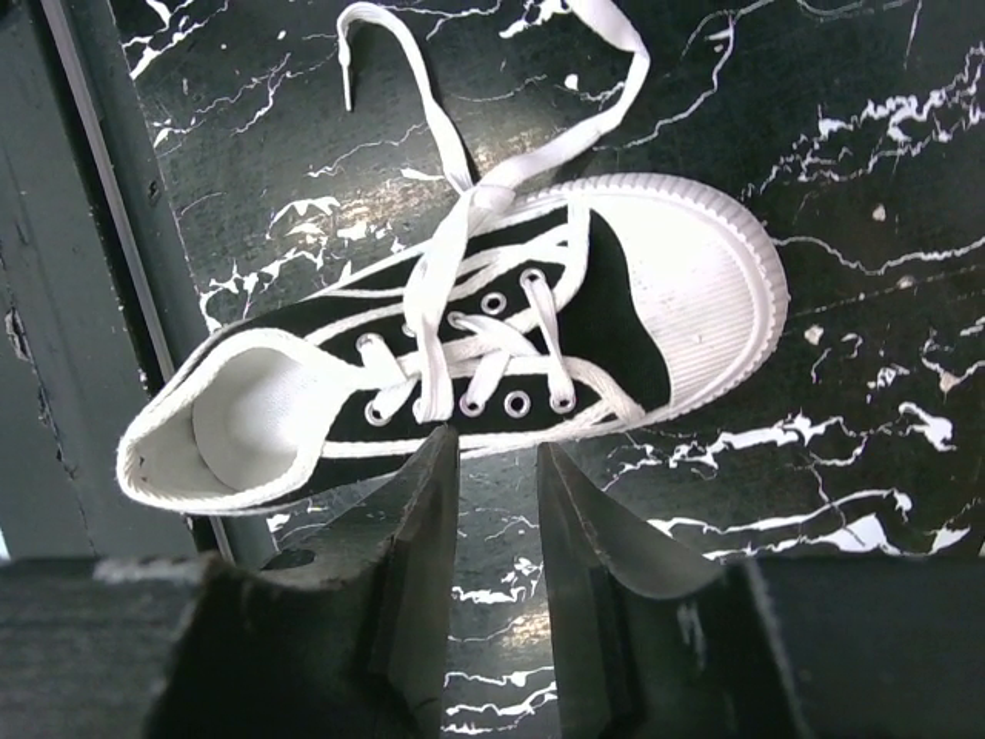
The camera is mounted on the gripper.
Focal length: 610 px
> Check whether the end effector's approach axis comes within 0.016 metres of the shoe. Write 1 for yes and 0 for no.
0
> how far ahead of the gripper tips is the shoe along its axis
0.068 metres
